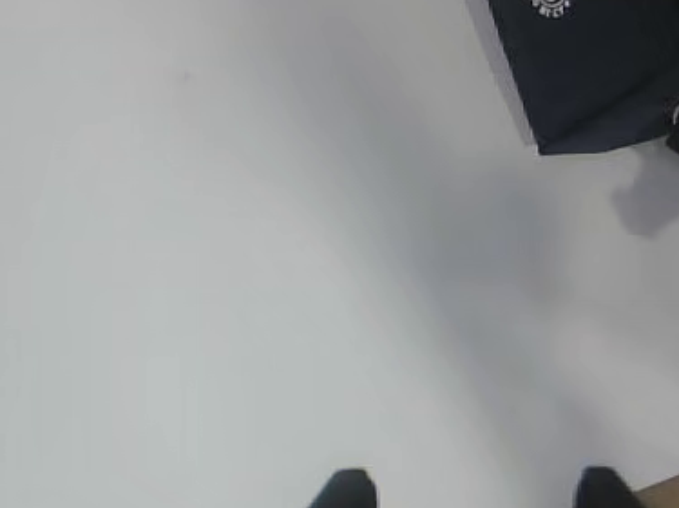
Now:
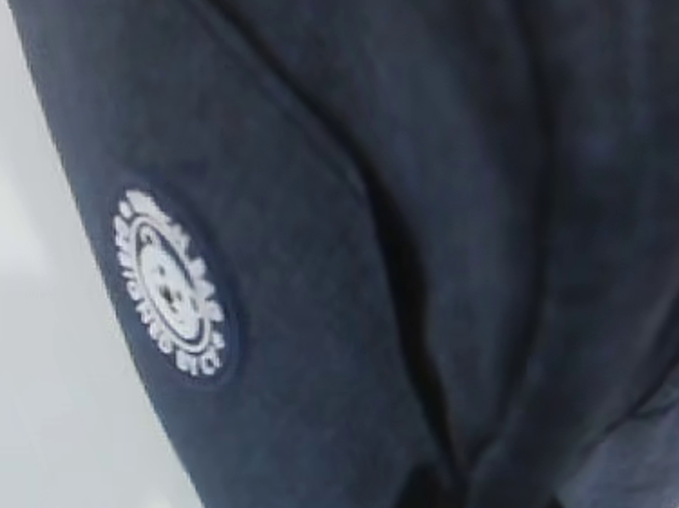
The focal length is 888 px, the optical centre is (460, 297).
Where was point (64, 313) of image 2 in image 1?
out of view
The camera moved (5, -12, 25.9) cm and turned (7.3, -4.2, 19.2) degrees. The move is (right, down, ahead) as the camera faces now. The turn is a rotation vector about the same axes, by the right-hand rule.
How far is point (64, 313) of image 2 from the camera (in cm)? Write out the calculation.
Match in image 1: out of view, so can't triangulate
Depth ≈ 24.1 cm
